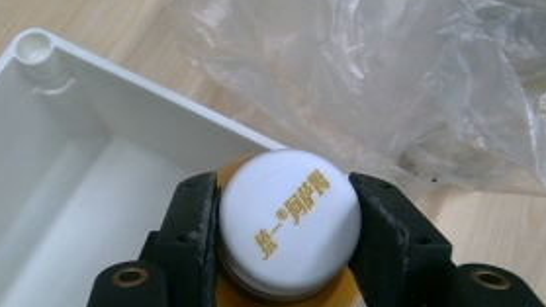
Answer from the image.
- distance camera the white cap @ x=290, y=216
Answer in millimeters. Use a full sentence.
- The white cap @ x=290, y=216 lies at roughly 91 mm from the camera.
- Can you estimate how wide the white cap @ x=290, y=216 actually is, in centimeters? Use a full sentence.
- The white cap @ x=290, y=216 measures 3.0 cm across.
